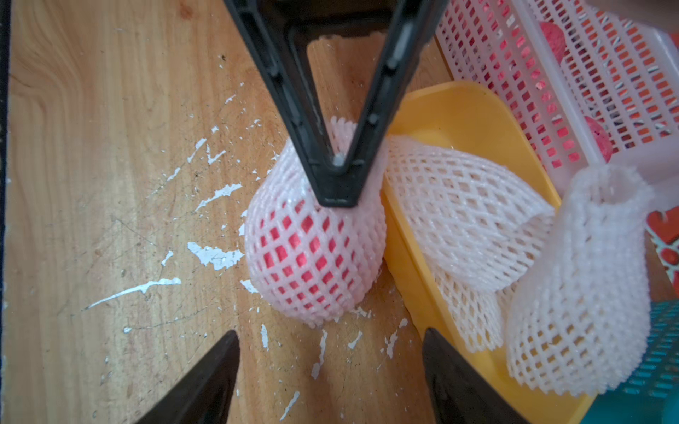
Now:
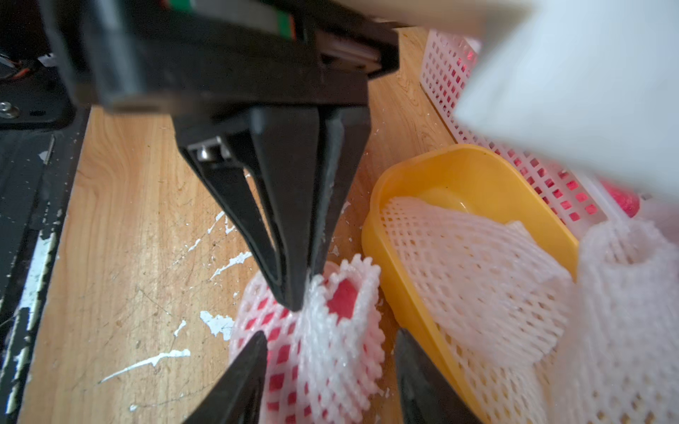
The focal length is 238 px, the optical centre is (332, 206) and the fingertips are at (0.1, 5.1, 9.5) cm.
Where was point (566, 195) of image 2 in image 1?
[554, 142]
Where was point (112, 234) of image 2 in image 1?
[73, 157]
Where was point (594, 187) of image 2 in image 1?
[583, 132]
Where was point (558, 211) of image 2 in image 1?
[543, 157]
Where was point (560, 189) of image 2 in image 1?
[549, 136]
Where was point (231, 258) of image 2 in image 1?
[216, 190]
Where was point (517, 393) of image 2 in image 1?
[481, 312]
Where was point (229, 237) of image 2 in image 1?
[213, 168]
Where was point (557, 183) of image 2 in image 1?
[548, 130]
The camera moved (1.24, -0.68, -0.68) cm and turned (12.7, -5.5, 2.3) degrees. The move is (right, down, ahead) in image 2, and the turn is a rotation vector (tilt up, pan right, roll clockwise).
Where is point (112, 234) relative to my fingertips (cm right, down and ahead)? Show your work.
Same point in image 1: (73, 157)
Lens distortion: small, but non-square pixels can throw off triangulation
Depth ≈ 19.2 cm
Right of the camera ≈ -17.8 cm
Down from the camera ≈ 2.1 cm
Offset = (right, down, depth) - fingertips = (-17.8, 2.1, 19.2) - (0.1, 5.1, 9.5) = (-17.9, -3.0, 9.7) cm
Between the fingers? no
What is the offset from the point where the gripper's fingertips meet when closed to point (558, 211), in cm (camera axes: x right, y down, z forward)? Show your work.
Same point in image 1: (543, 157)
Lens distortion: small
Without the rotation = (543, 157) rotated by (-12.7, 5.5, -2.3) degrees = (580, 199)
Parallax in x = 580 - 558 = 22 px
Pixels from centre = 580 - 332 = 248 px
Depth = (focal length · move right - pixels from centre · move ahead) / parallax = (238 · 1.24 - 248 · (-0.68)) / 22 = (295.12 - (-168.64)) / 22 = 463.76 / 22 = 21.1 cm
Right of the camera = (x - centre x) · depth / focal length = (558 - 332) · 21.1 / 238 = 20.0 cm
Down from the camera = (y - centre y) · depth / focal length = (211 - 206) · 21.1 / 238 = 0.4 cm
Offset = (right, down, depth) - fingertips = (20.0, 0.4, 21.1) - (0.1, 5.1, 9.5) = (19.9, -4.7, 11.6) cm
Between the fingers? no
